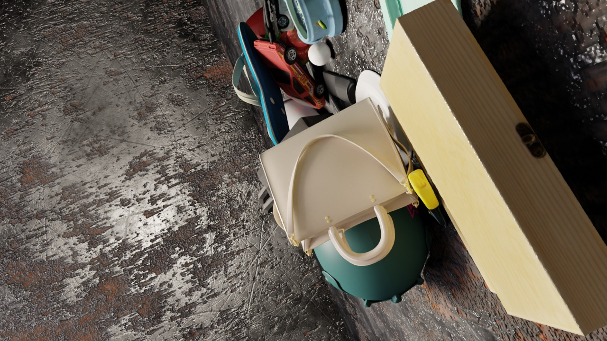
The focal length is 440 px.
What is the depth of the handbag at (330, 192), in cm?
56.8
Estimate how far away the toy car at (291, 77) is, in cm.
88.0
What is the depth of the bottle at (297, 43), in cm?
87.5
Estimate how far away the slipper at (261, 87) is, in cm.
87.4
